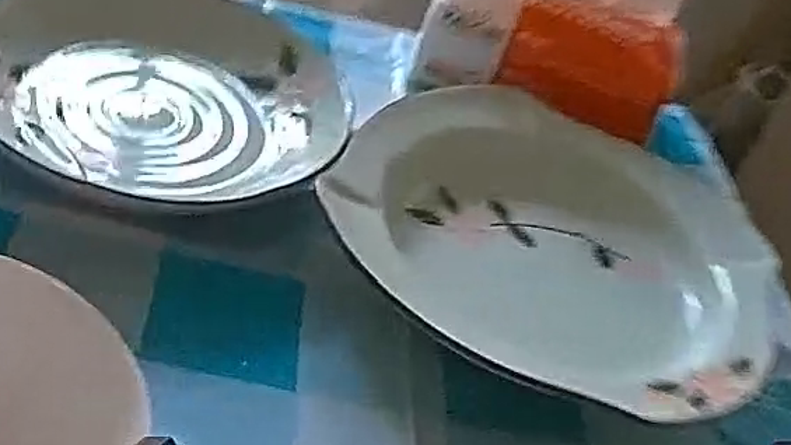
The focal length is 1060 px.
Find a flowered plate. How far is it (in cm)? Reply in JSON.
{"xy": [563, 256], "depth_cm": 42.9}
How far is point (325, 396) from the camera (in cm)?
32.8
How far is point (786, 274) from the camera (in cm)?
98.4
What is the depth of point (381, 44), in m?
0.53
